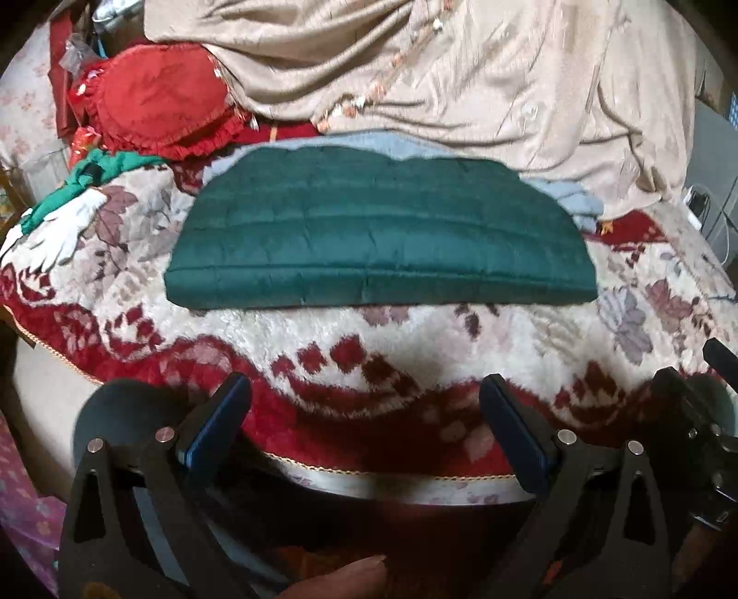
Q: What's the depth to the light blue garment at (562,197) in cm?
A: 45.3 centimeters from the camera.
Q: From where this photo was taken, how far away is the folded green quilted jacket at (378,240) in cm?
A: Its depth is about 22.5 centimeters.
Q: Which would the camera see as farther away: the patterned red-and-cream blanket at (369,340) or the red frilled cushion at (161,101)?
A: The red frilled cushion is farther.
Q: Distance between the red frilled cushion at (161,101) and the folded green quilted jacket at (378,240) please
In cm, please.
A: roughly 56.0 centimeters
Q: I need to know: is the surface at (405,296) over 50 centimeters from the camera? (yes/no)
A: No
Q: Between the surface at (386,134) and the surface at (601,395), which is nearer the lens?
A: Looks like the surface at (601,395).
